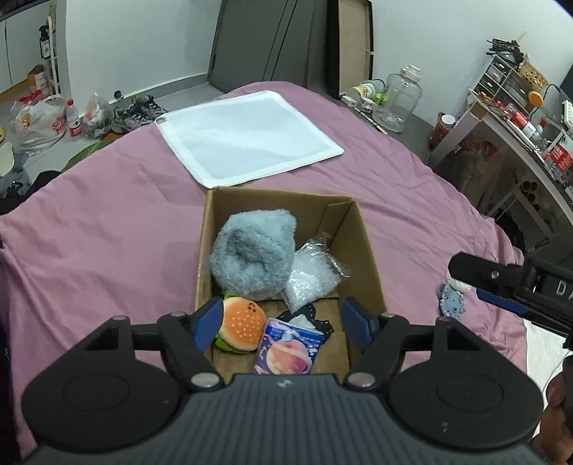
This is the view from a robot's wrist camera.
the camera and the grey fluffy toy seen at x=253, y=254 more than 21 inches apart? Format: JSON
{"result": false}

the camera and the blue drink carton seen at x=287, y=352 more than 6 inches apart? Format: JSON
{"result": true}

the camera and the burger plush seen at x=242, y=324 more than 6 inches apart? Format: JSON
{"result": true}

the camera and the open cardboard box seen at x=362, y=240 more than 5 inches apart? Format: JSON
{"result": true}

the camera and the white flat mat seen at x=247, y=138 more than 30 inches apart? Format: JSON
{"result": false}

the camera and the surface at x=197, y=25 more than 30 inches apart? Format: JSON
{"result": true}

